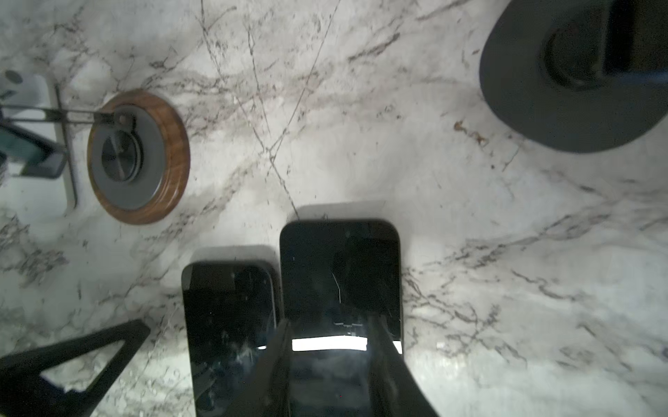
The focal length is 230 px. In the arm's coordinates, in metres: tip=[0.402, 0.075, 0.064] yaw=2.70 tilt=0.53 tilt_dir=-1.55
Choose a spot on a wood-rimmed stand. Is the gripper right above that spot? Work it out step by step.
Wood-rimmed stand: at (176, 155)
Spot straight below the gripper: (340, 292)
Gap right in the image ~ -0.115 m
Gap up in the image ~ 0.079 m
Image right, in the arm's axes = (cos(yaw), sin(yaw)) = (cos(2.70), sin(2.70)) = (-0.904, 0.427)
Image up, in the arm's axes = (-sin(yaw), cos(yaw)) = (-0.427, -0.904)
Move = gap right * image right + gap up * image up = -0.115 * (-0.904, 0.427) + 0.079 * (-0.427, -0.904) = (0.070, -0.121) m
New position = tip + move = (0.402, 0.075) + (0.070, -0.121) = (0.472, -0.046) m
Length of the move = sqrt(0.070**2 + (-0.121)**2) = 0.140 m
Lined up (within 0.02 m)? 0.140 >= 0.02, so no
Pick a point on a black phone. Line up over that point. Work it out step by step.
Black phone: at (339, 267)
Spot straight below the gripper: (340, 292)
Gap right in the image ~ 0.000 m
Gap up in the image ~ 0.014 m
Image right, in the arm's axes = (cos(yaw), sin(yaw)) = (cos(2.70), sin(2.70)) = (-0.904, 0.427)
Image up, in the arm's axes = (-sin(yaw), cos(yaw)) = (-0.427, -0.904)
Move = gap right * image right + gap up * image up = 0.000 * (-0.904, 0.427) + 0.014 * (-0.427, -0.904) = (-0.006, -0.013) m
New position = tip + move = (0.402, 0.075) + (-0.006, -0.013) = (0.396, 0.062) m
Length of the move = sqrt((-0.006)**2 + (-0.013)**2) = 0.014 m
Lined up before moving (within 0.02 m)? 0.014 < 0.02, so yes
